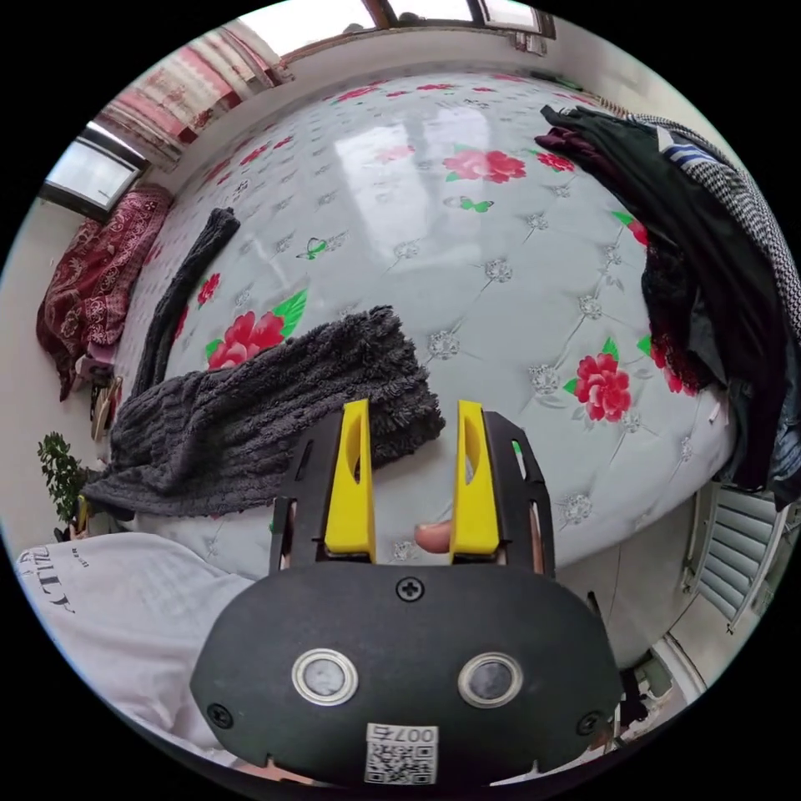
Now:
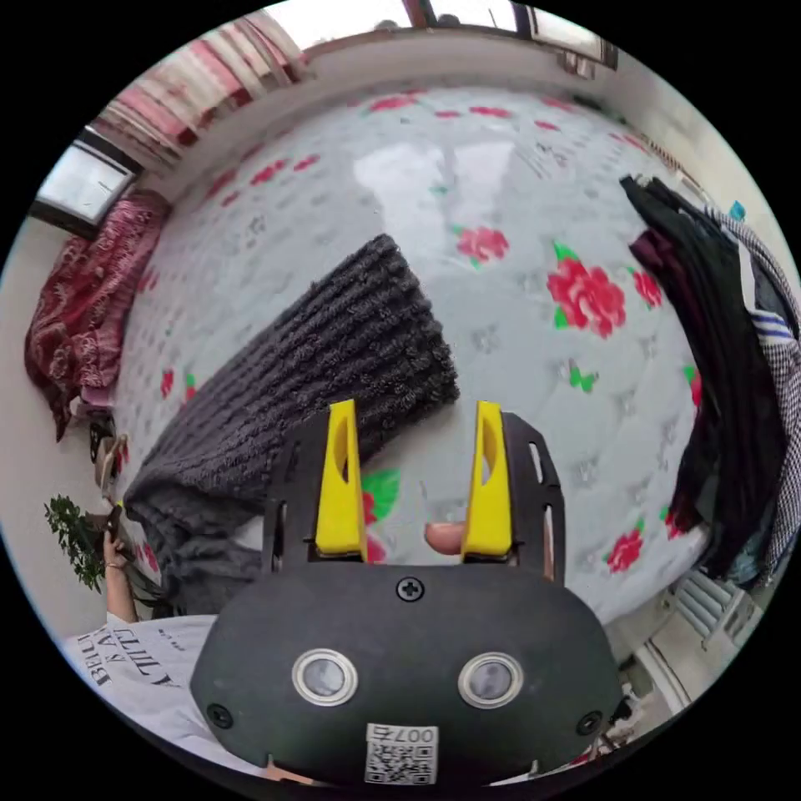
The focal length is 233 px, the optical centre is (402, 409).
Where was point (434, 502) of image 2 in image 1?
[330, 312]
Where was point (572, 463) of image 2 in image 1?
[475, 262]
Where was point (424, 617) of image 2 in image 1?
on the gripper
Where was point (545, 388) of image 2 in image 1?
[436, 213]
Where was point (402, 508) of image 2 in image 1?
[303, 325]
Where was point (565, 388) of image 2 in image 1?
[457, 211]
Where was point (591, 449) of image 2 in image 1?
[498, 251]
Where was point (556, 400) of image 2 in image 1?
[448, 219]
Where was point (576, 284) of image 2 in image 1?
[473, 160]
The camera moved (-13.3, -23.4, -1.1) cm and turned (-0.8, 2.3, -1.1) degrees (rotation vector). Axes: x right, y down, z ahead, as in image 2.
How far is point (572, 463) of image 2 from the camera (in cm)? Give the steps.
Same point in image 1: (475, 262)
Lens distortion: too large to triangulate
Estimated depth ≈ 23.9 cm
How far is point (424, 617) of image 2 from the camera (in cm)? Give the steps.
Same point in image 1: it moves with the camera, so can't triangulate
Estimated depth ≈ 3.9 cm
